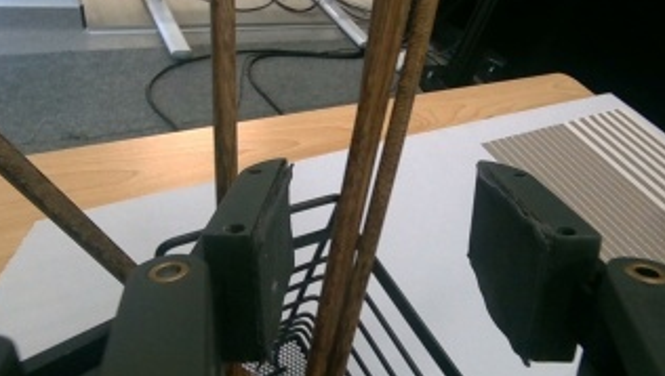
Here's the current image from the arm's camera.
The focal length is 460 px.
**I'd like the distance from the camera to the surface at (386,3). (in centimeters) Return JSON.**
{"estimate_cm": 15.5}

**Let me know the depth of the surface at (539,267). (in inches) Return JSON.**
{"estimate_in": 3.0}

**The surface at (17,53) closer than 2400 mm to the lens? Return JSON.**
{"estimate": true}

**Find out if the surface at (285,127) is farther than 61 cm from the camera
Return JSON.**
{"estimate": false}

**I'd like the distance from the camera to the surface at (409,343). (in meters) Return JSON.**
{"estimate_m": 0.291}

